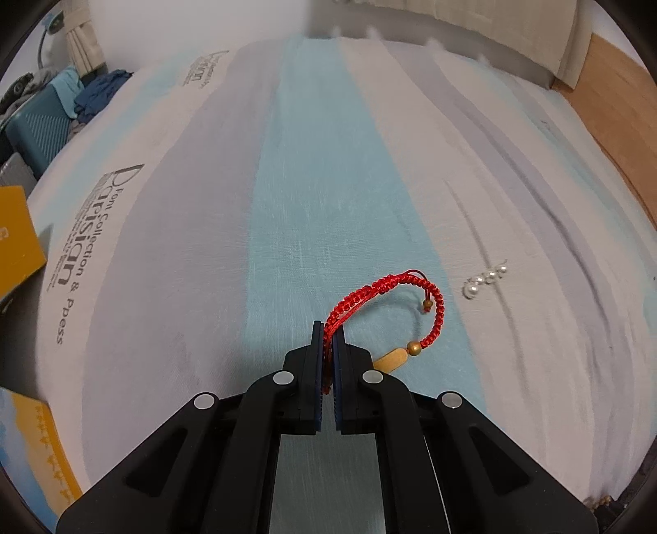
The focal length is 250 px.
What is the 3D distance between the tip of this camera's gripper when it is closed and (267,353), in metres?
0.04

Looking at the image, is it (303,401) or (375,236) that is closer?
(303,401)

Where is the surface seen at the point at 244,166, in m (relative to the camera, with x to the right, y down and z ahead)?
(-0.087, -0.109, 0.243)

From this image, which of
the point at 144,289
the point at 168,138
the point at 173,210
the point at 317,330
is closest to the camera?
the point at 317,330

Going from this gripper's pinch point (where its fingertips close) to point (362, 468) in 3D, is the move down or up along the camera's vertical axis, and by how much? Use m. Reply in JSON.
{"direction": "down", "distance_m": 0.078}

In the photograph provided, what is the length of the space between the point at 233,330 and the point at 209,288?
38mm

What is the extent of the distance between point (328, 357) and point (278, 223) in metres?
0.13

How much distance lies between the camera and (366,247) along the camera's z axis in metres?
0.19

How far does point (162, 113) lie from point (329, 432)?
0.58 meters

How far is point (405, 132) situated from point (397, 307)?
0.26 metres

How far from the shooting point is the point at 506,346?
0.14m

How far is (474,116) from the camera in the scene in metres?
0.37

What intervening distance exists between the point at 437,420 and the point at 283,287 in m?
0.13

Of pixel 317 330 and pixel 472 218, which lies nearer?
pixel 317 330

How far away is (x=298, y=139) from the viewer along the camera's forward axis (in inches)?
10.73

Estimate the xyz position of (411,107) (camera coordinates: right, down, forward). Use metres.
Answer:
(0.144, -0.275, 0.347)

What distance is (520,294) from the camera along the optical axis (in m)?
0.17

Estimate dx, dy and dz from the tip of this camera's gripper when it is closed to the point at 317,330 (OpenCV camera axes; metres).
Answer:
(-0.004, -0.007, -0.017)

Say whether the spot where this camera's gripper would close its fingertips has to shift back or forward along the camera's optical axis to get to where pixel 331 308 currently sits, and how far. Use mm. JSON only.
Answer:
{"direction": "forward", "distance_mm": 31}

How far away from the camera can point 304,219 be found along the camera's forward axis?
0.20 meters

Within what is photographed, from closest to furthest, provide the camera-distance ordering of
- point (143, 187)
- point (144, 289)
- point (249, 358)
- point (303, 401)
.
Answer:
point (303, 401) → point (249, 358) → point (144, 289) → point (143, 187)

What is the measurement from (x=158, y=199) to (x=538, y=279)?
0.39 m

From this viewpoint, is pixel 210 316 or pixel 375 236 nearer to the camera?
pixel 210 316

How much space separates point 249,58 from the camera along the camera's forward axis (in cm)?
48.0

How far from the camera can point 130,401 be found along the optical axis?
0.12 m

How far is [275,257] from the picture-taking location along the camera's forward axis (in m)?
0.18

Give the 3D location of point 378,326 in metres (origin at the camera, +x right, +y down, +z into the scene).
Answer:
(0.033, 0.036, 0.156)
